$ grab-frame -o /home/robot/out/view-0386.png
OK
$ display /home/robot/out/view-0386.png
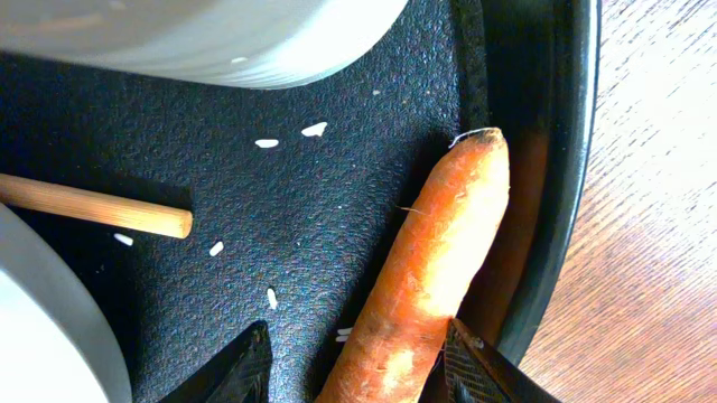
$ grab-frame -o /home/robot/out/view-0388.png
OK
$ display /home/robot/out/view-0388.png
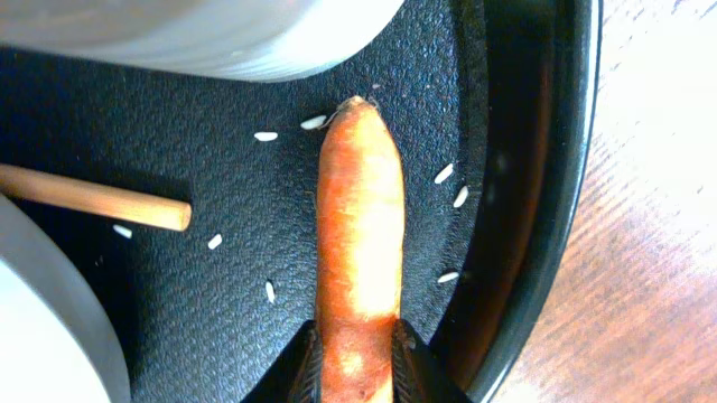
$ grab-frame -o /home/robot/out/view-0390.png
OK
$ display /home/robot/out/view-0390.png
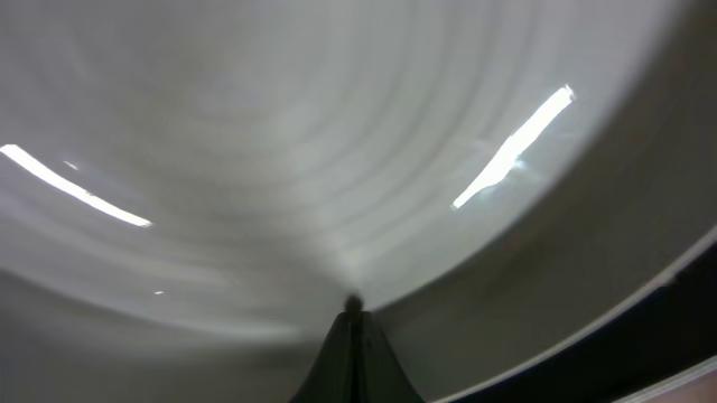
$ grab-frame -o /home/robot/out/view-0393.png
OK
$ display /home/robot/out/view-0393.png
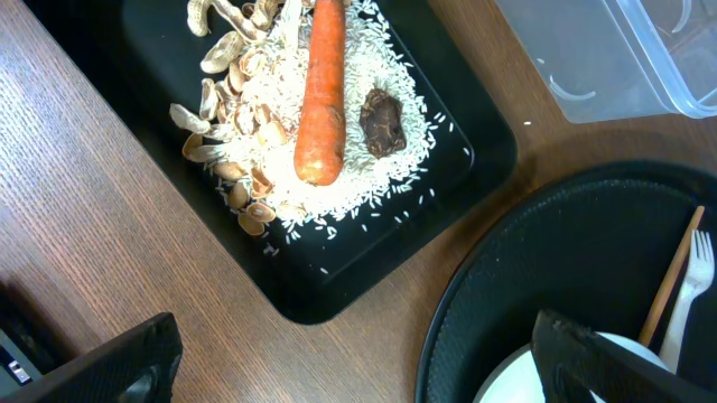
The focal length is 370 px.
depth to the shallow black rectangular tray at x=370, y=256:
10 inches
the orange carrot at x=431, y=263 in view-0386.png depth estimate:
4 inches
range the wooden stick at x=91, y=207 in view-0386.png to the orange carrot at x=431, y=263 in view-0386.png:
4 inches
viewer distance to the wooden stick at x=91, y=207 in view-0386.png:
4 inches
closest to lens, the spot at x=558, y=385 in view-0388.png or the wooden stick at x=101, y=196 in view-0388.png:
The wooden stick at x=101, y=196 in view-0388.png
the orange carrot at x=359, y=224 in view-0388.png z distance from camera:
3 inches
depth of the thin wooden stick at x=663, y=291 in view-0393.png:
12 inches
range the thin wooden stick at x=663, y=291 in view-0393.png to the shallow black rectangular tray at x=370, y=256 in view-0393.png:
10 inches
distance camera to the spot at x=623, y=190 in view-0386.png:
4 inches
